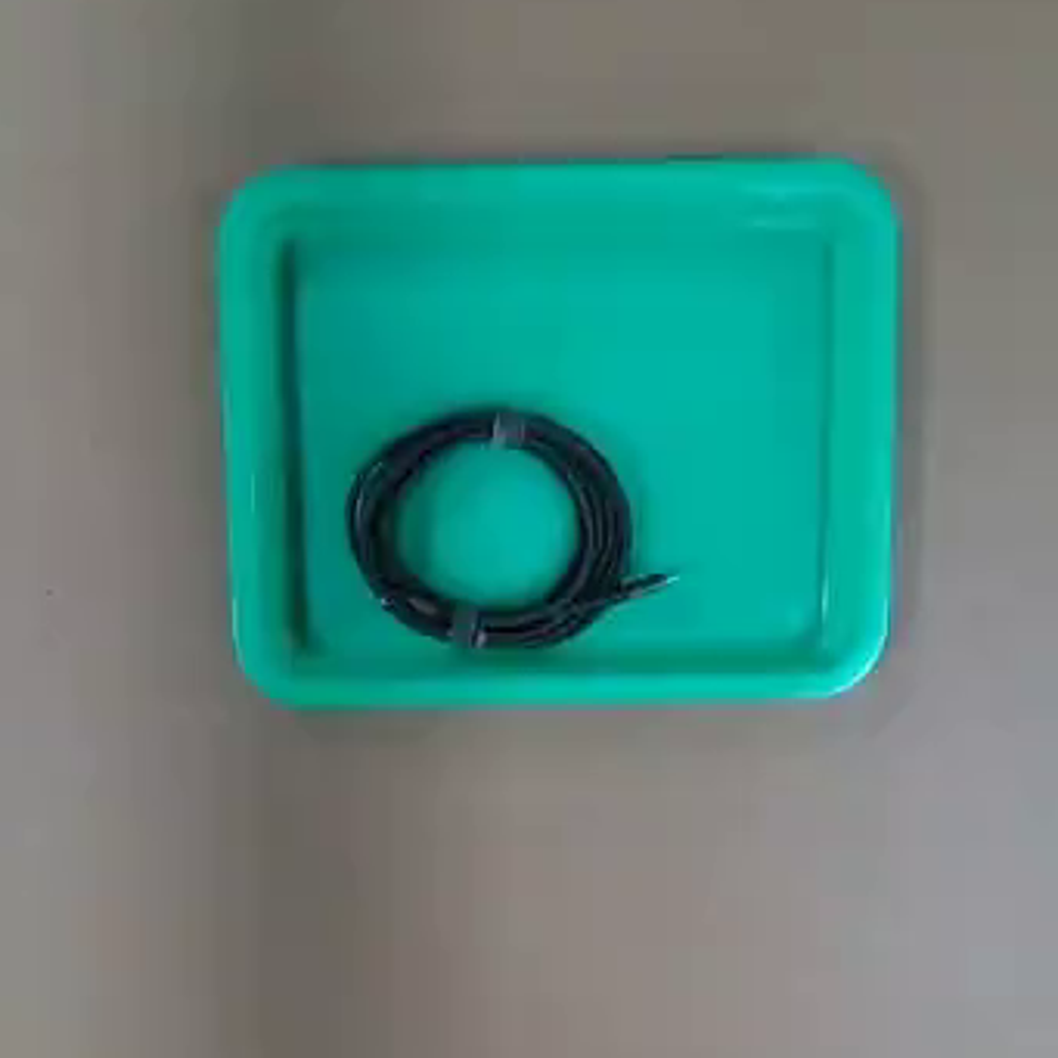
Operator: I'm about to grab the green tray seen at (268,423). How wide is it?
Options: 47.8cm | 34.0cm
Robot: 34.0cm
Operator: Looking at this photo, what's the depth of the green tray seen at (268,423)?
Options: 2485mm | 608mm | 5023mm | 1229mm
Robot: 608mm
